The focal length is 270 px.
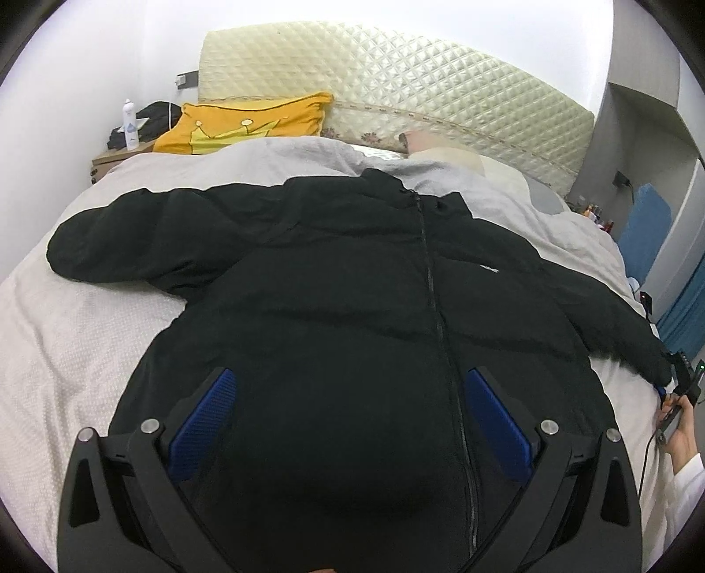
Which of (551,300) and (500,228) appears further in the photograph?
(500,228)

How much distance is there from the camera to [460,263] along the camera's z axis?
36.9 centimetres

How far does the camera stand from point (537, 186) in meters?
0.709

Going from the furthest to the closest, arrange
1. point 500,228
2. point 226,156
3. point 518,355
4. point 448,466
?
point 226,156
point 500,228
point 518,355
point 448,466

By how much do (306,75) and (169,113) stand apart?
65.4cm

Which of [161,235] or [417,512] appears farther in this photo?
[161,235]

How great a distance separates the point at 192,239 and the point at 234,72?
97.8cm

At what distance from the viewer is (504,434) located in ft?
0.237

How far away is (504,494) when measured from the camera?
0.135m

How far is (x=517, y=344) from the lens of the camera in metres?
0.264

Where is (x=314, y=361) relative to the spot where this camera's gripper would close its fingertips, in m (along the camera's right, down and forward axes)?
(-0.028, 0.023, 0.087)

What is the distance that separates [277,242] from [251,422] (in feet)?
0.753

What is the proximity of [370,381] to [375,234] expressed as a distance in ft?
0.778

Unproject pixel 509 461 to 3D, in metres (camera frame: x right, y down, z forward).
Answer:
(0.053, 0.056, 0.065)

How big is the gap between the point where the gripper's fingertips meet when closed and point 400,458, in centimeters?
9.3

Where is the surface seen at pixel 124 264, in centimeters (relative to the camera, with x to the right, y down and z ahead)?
(-30.6, -3.7, 27.2)

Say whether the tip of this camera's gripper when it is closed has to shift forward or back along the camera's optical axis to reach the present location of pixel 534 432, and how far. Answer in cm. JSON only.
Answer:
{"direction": "back", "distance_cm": 6.8}

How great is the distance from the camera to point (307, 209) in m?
0.381

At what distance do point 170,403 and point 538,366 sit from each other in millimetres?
365

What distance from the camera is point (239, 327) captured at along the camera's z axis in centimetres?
23.6

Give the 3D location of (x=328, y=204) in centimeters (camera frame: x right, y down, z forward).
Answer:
(-3.2, -13.1, 39.2)

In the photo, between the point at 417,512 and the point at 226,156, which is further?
the point at 226,156

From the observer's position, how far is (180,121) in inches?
28.86

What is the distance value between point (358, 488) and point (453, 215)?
1.471ft

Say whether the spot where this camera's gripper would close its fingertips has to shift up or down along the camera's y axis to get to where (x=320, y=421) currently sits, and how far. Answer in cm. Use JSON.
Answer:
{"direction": "down", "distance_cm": 5.8}

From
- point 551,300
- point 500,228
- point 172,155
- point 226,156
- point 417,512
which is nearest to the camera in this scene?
point 417,512

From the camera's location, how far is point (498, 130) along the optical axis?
816mm
